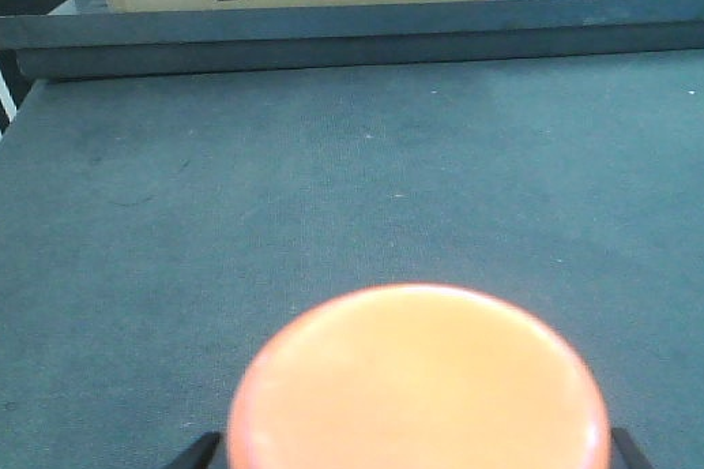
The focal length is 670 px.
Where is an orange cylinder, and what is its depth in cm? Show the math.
Location: (420, 421)
Opposite edges: (229, 461), (609, 461)
Size in the image = 609 - 229 = 380 px
Physical size ~ 4.6 cm
Distance from the camera = focal length * physical size / size in the image = 670 * 4.6 / 380 = 8.1 cm
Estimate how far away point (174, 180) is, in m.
0.686
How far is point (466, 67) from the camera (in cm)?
86.2
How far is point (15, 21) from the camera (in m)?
0.759
